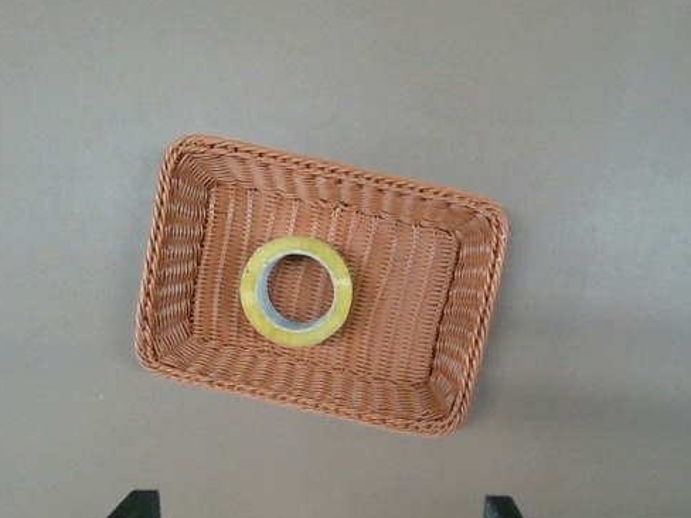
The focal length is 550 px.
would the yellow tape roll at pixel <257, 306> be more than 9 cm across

Yes

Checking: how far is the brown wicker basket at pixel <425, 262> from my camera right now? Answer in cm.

Around 59.3 cm

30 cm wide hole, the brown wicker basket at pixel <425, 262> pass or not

Yes

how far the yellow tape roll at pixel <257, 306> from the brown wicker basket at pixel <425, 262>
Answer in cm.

Around 18.5 cm

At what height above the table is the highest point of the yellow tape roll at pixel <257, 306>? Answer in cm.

Around 5.6 cm

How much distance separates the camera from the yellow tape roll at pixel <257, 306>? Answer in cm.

Around 55.3 cm

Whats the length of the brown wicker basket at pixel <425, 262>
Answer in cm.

Around 34.4 cm

